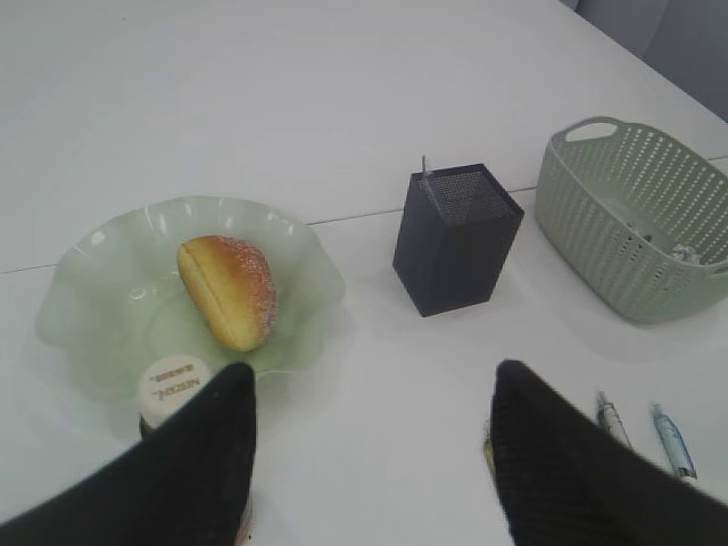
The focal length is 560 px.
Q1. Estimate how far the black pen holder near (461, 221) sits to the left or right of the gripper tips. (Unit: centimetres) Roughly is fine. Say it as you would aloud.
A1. seven centimetres right

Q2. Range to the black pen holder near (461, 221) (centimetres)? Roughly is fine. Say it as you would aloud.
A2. forty-three centimetres

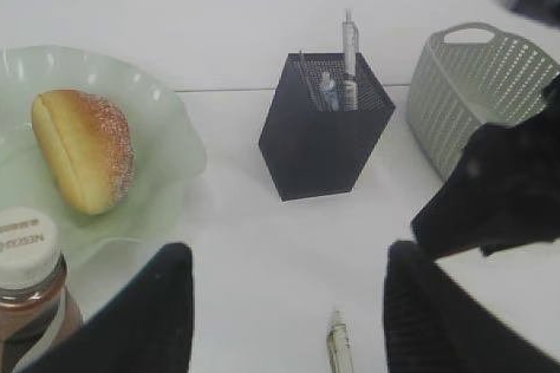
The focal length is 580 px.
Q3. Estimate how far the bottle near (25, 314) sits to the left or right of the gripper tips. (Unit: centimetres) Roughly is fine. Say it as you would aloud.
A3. eleven centimetres left

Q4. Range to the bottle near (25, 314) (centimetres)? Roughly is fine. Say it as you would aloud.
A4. twenty-five centimetres

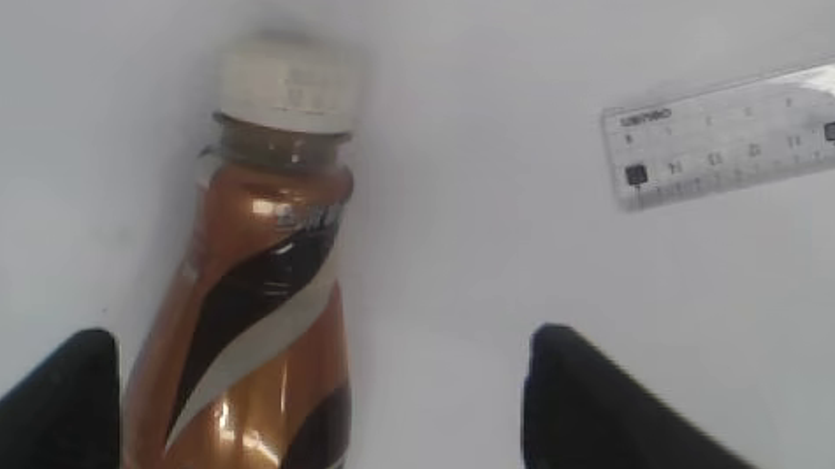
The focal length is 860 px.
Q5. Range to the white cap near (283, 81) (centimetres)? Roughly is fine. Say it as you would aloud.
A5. nineteen centimetres

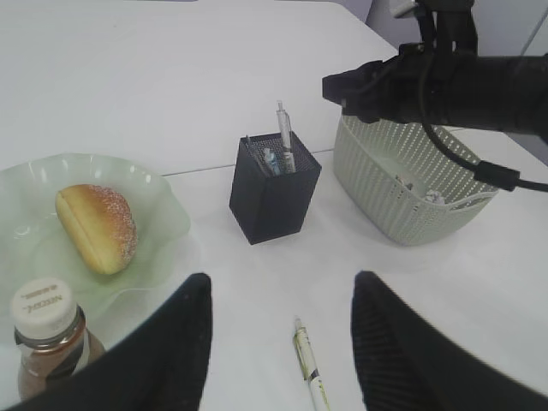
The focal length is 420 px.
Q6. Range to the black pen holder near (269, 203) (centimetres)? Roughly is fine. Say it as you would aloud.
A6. forty-six centimetres

